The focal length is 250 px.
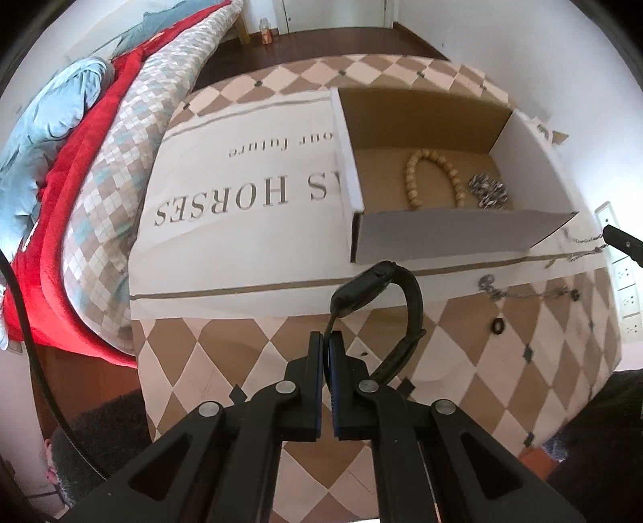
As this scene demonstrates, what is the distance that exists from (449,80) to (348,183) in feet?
1.13

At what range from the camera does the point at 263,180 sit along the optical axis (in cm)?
21.0

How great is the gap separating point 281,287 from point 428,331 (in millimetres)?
112

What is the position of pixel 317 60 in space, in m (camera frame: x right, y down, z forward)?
(-0.010, -0.334, 0.281)

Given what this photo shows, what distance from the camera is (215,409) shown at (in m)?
0.06

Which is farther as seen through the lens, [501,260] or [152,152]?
[152,152]

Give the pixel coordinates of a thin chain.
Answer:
[494, 292]

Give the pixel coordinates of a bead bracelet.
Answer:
[434, 176]

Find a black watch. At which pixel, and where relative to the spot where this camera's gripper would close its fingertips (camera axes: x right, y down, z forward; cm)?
(373, 281), offset (2.5, -3.1, -0.9)

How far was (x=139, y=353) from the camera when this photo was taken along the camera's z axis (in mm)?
170

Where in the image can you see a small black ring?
(499, 326)

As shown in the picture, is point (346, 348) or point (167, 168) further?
point (167, 168)

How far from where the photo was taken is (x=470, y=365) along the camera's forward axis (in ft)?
0.50

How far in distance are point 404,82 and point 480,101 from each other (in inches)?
6.25

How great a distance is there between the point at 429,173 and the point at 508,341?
0.534 feet

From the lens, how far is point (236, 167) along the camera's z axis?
8.62 inches

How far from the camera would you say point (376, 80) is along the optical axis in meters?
0.26

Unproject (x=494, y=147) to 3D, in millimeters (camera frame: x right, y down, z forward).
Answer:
(183, -135, 192)

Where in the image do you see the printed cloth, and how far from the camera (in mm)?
(249, 240), 193 mm

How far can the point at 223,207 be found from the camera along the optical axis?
0.20 m

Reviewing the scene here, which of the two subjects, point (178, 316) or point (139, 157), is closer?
point (178, 316)

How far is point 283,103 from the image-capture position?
9.72 inches
